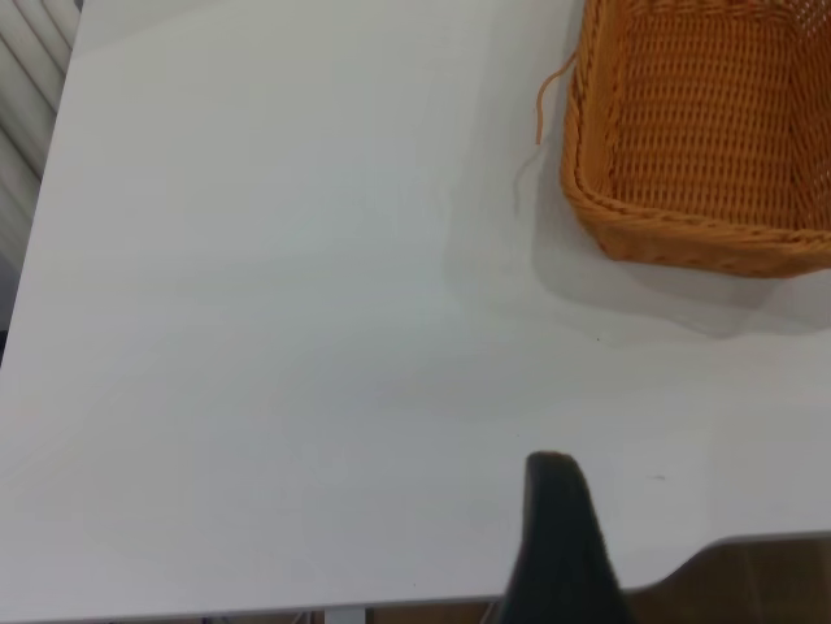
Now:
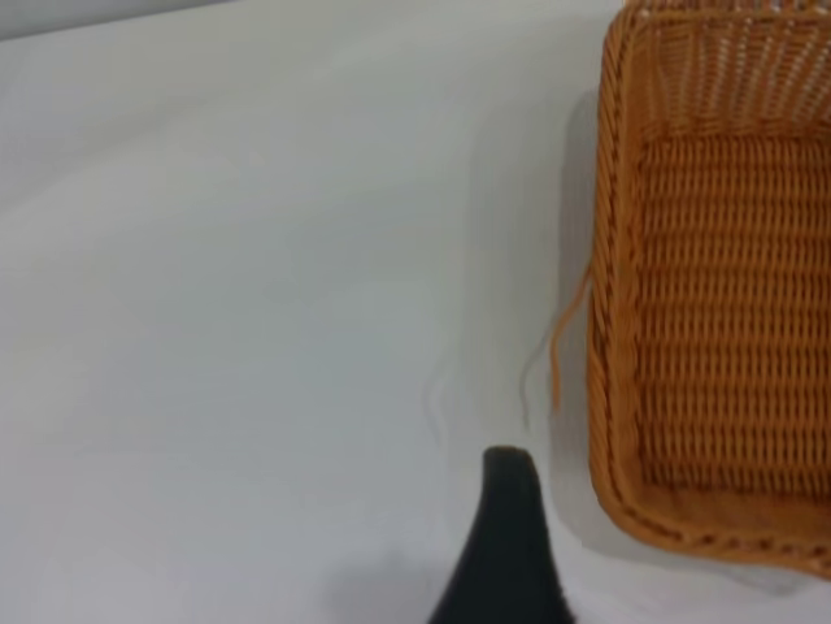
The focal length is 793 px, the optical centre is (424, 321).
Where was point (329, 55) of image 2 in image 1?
out of view
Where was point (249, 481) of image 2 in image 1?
[282, 232]
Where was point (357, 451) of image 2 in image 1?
[373, 217]
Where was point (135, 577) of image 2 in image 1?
[179, 291]
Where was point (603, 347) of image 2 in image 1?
[580, 101]
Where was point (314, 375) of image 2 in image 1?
[344, 162]
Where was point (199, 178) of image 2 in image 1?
[266, 24]
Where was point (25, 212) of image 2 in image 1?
[122, 38]
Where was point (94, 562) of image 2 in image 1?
[146, 279]
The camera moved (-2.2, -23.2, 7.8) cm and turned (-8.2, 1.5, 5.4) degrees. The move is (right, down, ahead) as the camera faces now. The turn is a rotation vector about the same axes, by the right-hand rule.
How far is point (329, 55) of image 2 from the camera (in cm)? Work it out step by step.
In image 1: out of view, so can't triangulate
Depth by eye ≈ 58.1 cm
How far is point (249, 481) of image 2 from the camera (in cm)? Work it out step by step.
In image 1: (282, 232)
Lens distortion: small
Corrected for the turn = (282, 232) rotated by (8.2, -1.5, -5.4) degrees = (243, 129)
Shift in y = 129 - 481 = -352 px
Pixels from centre = 129 - 321 = -192 px
Depth = (focal length · move down - pixels from centre · move ahead) / shift = (793 · (-23.2) - (-192) · 7.8) / (-352) = (-18397.6 - (-1497.6)) / (-352) = -16900 / (-352) = 48.0 cm
